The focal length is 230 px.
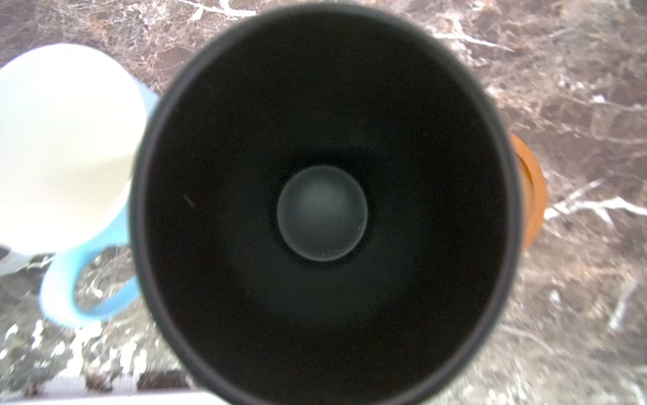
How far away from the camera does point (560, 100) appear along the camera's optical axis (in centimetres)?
20.0

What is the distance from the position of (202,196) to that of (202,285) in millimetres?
25

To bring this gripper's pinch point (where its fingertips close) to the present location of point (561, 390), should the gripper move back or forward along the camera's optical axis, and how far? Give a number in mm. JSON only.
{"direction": "forward", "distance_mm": 81}

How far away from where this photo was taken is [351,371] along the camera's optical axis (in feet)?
0.200

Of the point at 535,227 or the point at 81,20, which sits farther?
the point at 81,20

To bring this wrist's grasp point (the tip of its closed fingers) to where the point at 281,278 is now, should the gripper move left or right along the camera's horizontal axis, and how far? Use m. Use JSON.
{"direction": "left", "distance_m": 0.017}

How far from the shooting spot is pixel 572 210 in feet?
0.620

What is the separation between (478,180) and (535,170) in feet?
0.595

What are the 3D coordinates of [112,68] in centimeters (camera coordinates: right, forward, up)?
(-9.0, 9.8, 5.4)

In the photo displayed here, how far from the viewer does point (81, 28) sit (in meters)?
0.229

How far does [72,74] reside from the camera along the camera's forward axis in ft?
0.346

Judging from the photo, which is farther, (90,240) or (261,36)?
(90,240)

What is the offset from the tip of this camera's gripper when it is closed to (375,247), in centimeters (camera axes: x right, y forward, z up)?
(2.9, 2.3, 2.9)

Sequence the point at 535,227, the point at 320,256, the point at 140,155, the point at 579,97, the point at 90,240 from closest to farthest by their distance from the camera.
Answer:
the point at 140,155, the point at 90,240, the point at 320,256, the point at 535,227, the point at 579,97

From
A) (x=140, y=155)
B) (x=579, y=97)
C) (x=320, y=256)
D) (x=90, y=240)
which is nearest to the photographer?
(x=140, y=155)

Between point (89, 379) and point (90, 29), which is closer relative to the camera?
point (89, 379)

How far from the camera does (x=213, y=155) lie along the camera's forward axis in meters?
0.073

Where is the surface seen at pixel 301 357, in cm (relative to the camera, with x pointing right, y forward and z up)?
(-0.6, 6.8, -4.3)

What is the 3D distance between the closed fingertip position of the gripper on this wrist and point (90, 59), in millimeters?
148

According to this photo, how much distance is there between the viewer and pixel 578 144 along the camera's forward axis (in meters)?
0.195

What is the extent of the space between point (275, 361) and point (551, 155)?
0.261 m

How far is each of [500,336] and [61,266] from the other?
28.0cm

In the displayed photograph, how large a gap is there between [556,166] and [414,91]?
0.215 metres

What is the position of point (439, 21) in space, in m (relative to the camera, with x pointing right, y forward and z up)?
(0.111, 0.213, 0.158)

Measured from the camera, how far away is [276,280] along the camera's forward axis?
101 mm

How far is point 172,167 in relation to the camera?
58mm

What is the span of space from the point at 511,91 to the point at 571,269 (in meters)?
0.148
